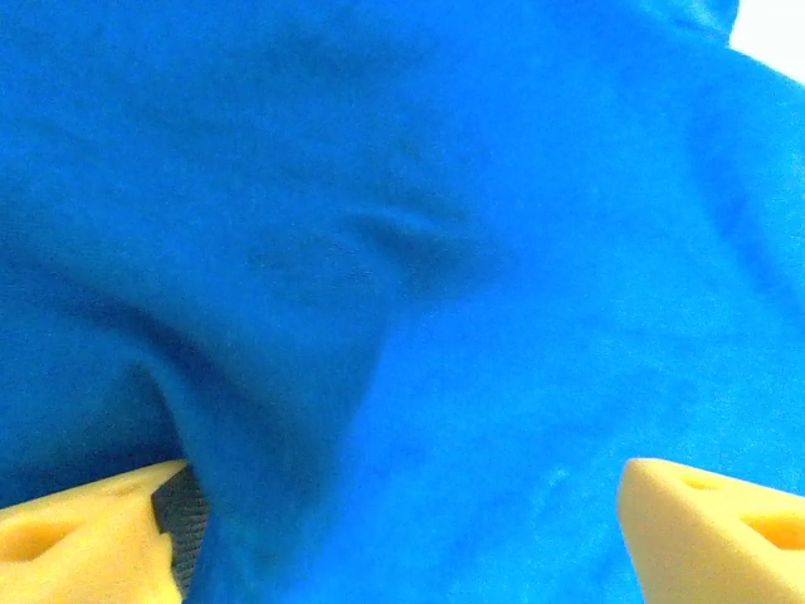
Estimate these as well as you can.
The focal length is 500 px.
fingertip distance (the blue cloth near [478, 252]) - 6.0cm
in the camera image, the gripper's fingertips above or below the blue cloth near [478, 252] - below
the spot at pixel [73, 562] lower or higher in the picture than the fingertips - lower
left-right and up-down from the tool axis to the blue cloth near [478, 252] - right by 1.7cm, then up by 2.9cm
